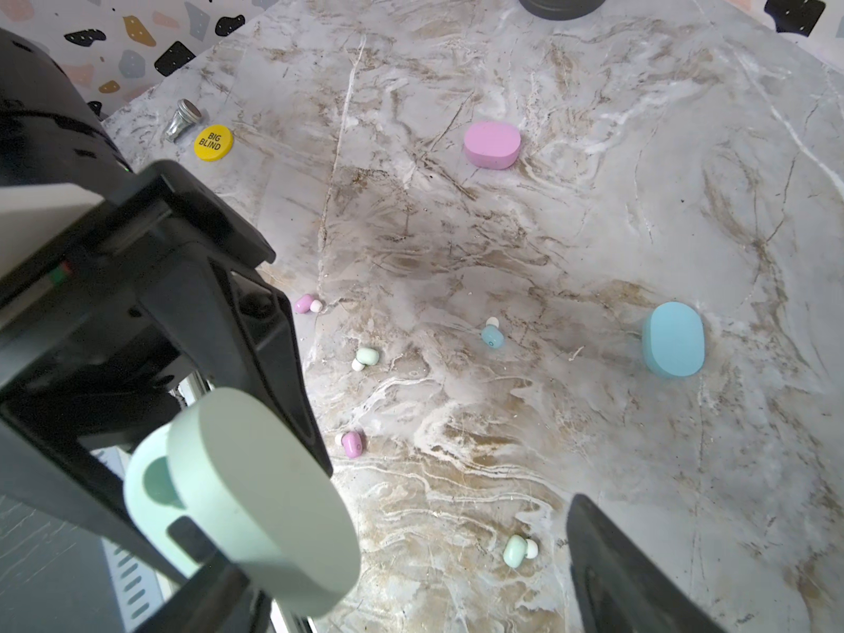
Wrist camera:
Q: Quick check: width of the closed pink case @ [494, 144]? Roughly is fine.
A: 58 millimetres
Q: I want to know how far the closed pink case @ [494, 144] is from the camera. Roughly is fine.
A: 369 millimetres
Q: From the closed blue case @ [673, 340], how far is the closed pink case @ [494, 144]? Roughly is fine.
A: 241 millimetres
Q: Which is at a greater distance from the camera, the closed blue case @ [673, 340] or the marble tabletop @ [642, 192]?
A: The marble tabletop
